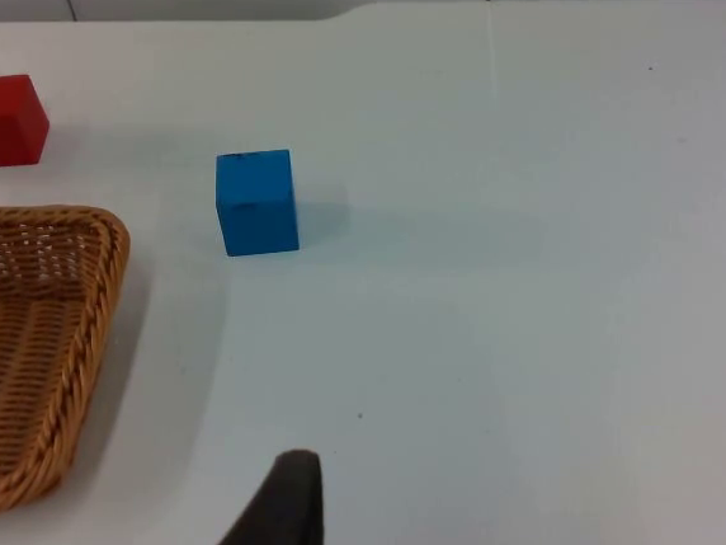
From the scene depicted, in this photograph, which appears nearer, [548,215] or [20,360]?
[20,360]

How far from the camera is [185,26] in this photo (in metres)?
0.73

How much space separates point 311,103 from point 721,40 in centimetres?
35.8

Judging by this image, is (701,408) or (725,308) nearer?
(701,408)

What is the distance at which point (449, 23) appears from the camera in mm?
714

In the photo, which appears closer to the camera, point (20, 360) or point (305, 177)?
point (20, 360)

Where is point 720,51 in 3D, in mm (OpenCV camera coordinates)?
(302, -187, 670)

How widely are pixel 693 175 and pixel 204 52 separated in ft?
1.38

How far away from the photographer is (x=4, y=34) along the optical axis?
28.60 inches

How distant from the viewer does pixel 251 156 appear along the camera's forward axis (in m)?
0.52

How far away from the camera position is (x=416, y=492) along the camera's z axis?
410 millimetres

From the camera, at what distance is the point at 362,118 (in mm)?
627

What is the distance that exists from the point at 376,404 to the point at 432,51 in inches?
14.36

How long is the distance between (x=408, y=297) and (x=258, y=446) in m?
0.14

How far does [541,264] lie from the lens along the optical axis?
0.52m

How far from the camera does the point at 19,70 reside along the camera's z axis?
27.02 inches

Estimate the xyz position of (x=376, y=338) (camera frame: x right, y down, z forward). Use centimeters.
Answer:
(0.8, 4.1, 47.9)
